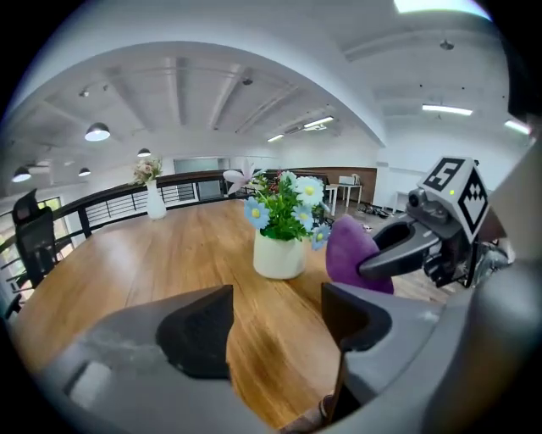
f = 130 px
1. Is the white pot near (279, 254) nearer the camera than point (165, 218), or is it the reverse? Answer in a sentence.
From the camera's viewpoint, the closer of the white pot near (279, 254) and point (165, 218) is the white pot near (279, 254).
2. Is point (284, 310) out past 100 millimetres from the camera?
Yes.
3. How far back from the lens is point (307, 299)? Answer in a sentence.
Point (307, 299) lies at roughly 177 millimetres from the camera.
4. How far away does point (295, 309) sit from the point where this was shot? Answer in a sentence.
The range from the camera to point (295, 309) is 162 millimetres.
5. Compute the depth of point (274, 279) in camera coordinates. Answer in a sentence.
Point (274, 279) has a depth from the camera of 221 millimetres.
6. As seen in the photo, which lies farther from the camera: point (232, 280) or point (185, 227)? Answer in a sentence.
Of the two, point (232, 280) and point (185, 227), the farther is point (185, 227).
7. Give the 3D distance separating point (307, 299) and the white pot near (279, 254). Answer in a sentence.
The straight-line distance between point (307, 299) and the white pot near (279, 254) is 84 millimetres.
